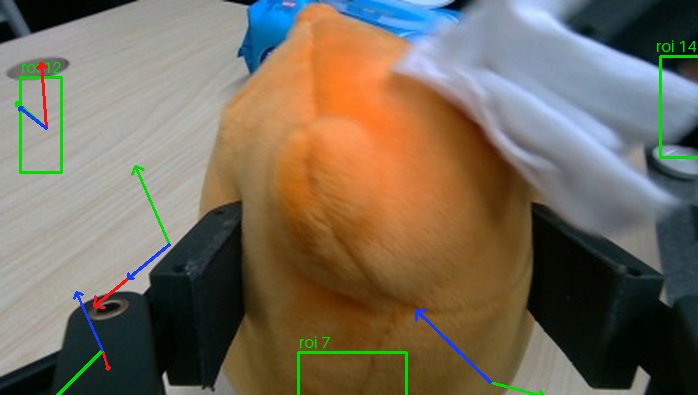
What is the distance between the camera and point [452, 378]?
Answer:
~6.8 centimeters
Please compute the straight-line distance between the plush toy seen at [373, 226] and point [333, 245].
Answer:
~0.7 centimeters
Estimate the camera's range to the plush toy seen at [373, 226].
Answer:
~6.0 centimeters
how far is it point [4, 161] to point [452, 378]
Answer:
~31.9 centimeters
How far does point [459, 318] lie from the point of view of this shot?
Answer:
~6.5 centimeters
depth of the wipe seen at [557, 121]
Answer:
~5.9 centimeters
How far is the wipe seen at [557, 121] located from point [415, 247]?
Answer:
~3.0 centimeters
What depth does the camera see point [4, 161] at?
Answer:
~25.6 centimeters
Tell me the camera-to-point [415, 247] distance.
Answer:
~6.1 centimeters
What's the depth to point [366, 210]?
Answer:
~6.0 centimeters
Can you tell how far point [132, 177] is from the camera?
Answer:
~24.9 centimeters
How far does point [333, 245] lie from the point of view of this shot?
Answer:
~6.2 centimeters
